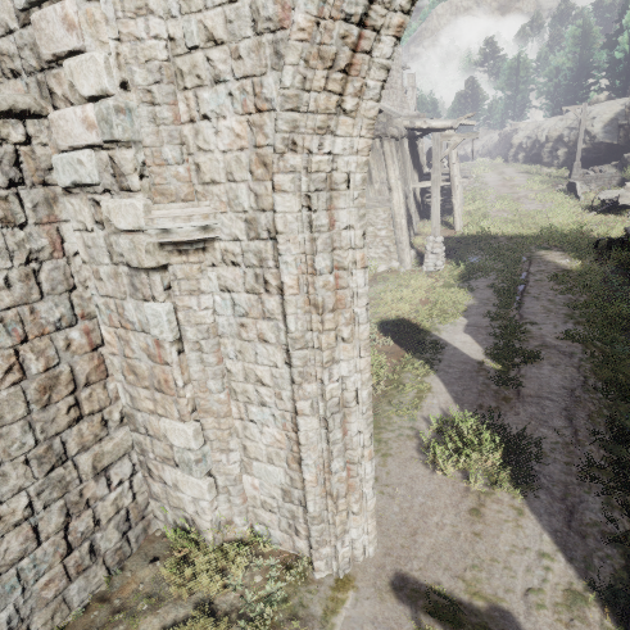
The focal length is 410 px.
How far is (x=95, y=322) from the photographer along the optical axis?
5.52 m

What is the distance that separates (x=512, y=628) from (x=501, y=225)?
57.1 feet

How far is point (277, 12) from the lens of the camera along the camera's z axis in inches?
142

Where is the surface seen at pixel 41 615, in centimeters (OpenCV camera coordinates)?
(-345, 380, 517)

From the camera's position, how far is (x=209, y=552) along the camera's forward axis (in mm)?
6147

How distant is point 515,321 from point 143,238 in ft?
32.0

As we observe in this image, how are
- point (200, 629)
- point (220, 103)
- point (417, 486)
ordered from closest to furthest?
point (220, 103) → point (200, 629) → point (417, 486)

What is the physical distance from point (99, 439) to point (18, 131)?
12.6 ft

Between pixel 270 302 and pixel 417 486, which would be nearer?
pixel 270 302

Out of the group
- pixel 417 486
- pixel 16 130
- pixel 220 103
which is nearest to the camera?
pixel 220 103

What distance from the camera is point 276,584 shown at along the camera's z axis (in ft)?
18.0

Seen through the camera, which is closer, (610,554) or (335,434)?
(335,434)

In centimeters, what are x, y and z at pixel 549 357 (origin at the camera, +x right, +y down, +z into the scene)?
(540, 98, 924)

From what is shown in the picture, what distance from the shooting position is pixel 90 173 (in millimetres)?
4606

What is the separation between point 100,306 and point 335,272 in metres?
3.22

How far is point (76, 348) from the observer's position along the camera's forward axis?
5.32 m

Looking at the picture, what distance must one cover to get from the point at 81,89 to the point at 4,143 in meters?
1.07

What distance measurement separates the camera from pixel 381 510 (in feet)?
20.4

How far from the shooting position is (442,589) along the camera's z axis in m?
5.05

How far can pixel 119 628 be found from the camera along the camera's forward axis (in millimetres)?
5334

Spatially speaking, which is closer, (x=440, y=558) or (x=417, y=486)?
(x=440, y=558)

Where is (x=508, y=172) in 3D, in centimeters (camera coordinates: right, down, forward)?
(1646, -1201, 3472)

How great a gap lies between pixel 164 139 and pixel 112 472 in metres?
4.56
